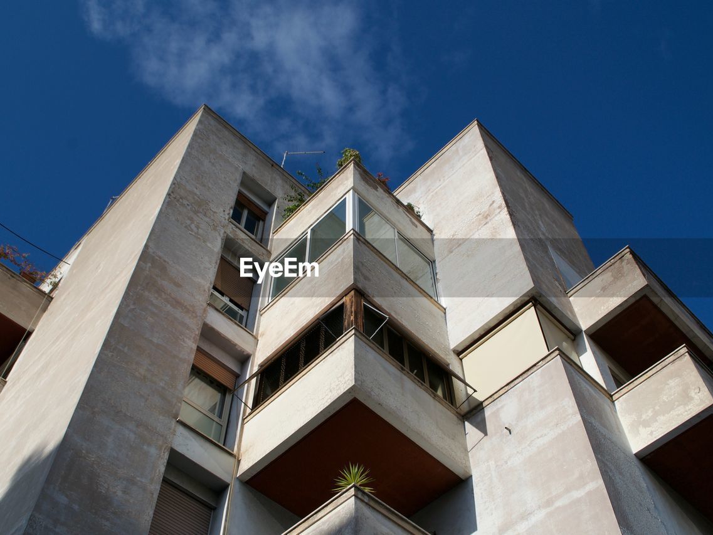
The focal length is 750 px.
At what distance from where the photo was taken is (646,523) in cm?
938

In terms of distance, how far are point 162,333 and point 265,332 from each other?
2.54m

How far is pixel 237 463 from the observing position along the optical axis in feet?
38.9

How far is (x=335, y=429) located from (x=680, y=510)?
4.98 metres

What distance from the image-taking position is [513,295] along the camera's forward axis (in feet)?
44.4

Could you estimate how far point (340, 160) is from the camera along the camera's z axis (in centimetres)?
2003

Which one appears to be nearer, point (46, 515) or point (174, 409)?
point (46, 515)

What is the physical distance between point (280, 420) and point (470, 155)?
31.5 ft

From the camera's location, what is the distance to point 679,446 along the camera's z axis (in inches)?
413

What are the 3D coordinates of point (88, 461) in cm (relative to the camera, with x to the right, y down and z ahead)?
(-357, 257, 983)

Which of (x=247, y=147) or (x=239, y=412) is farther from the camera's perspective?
(x=247, y=147)

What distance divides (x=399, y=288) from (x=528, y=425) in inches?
163

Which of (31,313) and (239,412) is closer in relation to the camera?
(239,412)

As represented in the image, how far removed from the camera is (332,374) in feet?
37.3

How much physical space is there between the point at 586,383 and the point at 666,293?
3.64 m

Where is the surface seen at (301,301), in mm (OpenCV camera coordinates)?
(-1054, 658, 14216)

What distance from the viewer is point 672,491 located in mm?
10752

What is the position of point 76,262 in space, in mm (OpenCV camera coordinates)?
(-6926, -125, 18330)

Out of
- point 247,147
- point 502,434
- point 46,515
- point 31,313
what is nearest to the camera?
point 46,515

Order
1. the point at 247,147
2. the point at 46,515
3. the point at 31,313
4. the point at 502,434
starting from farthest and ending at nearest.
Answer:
the point at 247,147
the point at 31,313
the point at 502,434
the point at 46,515

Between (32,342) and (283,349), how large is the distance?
5672 mm

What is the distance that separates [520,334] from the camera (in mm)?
12999

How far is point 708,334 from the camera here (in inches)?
584
